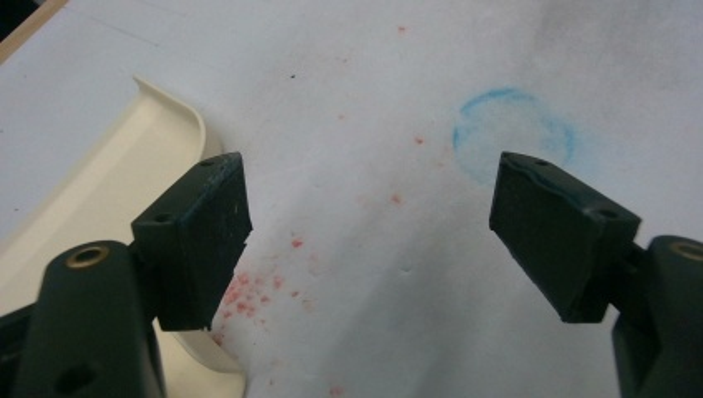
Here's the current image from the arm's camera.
Find the distance between the surface at (300,151) and the camera. In centimetres, please. approx. 17.4 centimeters
Quick one: depth of the surface at (98,83) (centimetres)? approx. 25.0 centimeters
The surface at (524,213) is it farther from camera than the surface at (300,223)? Yes or no? no
closest to cam between the surface at (383,327) and the surface at (267,242)? the surface at (383,327)
How far away from the viewer does the surface at (435,236) sit (centimetres)? approx. 13.8 centimeters
